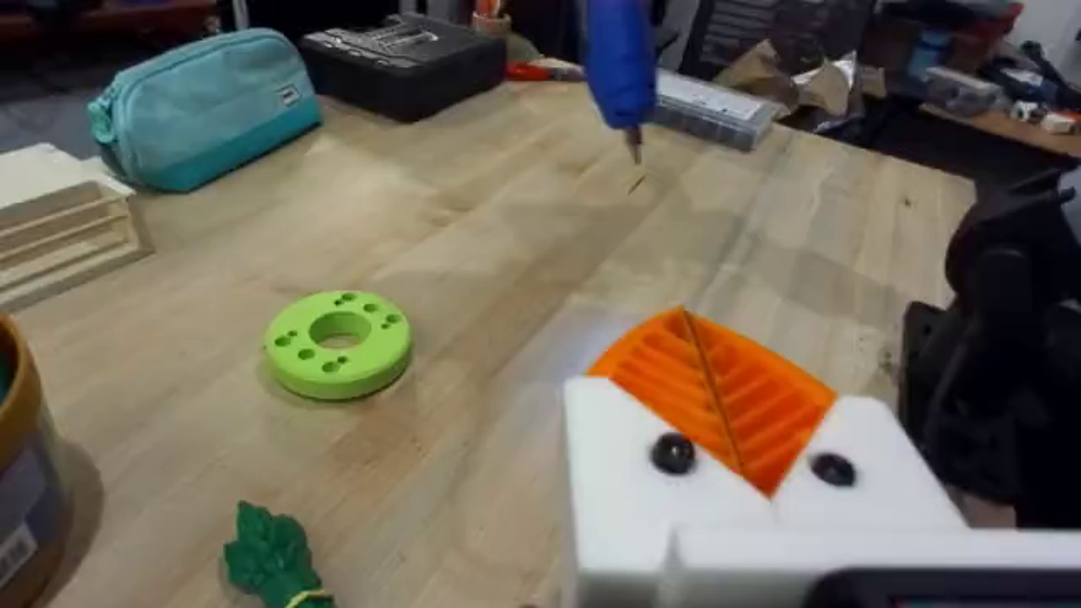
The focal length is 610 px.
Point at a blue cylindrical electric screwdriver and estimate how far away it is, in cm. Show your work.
Pixel: (620, 59)
Edge pixels: (588, 81), (654, 81)
Size in the image = 654 - 588 = 66 px
True size ~ 4.0 cm
Distance from the camera = focal length * true size / size in the image = 610 * 4.0 / 66 = 37.0 cm
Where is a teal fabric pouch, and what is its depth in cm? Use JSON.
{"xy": [200, 108], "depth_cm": 53.5}
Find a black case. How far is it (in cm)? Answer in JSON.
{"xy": [402, 68], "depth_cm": 68.3}
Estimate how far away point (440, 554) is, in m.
0.301
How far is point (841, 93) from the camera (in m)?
1.531
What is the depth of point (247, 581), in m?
0.268
